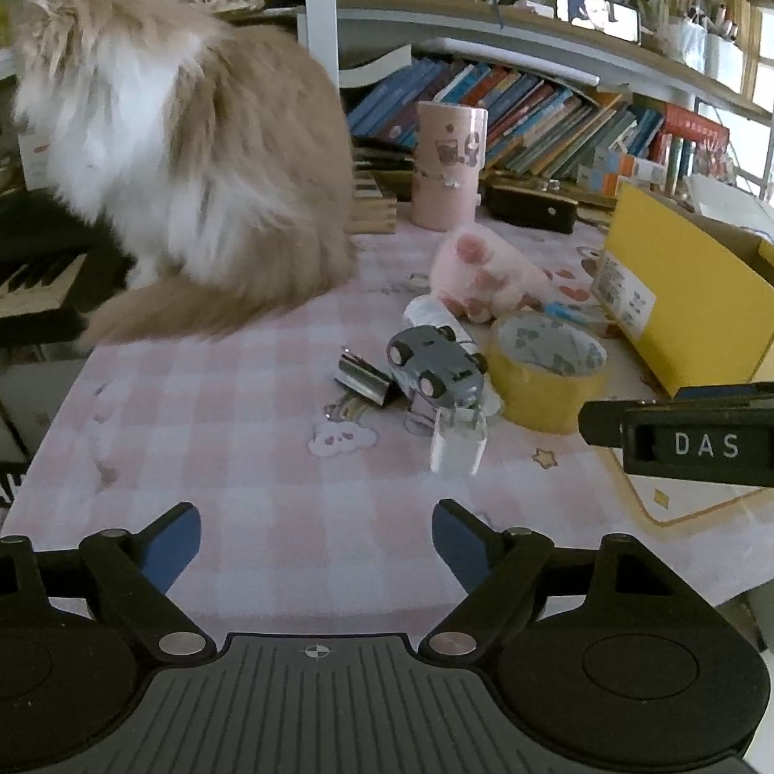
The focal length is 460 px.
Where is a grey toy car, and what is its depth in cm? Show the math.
Location: (429, 362)
Opposite edges: (389, 364), (486, 368)
Size in the image = sqrt((486 - 389)^2 + (368 - 364)^2) = 97 px
Physical size: about 5.7 cm
Depth = focal length * physical size / size in the image = 460 * 5.7 / 97 = 27.0 cm
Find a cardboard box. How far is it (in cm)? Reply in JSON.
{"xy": [703, 295], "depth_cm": 22.9}
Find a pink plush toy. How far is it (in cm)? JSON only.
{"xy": [483, 278], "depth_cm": 33.0}
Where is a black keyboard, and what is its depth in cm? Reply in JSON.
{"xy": [10, 270], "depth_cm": 47.2}
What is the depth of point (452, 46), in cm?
51.4
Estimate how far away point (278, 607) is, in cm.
19.2
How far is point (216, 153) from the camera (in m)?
0.31
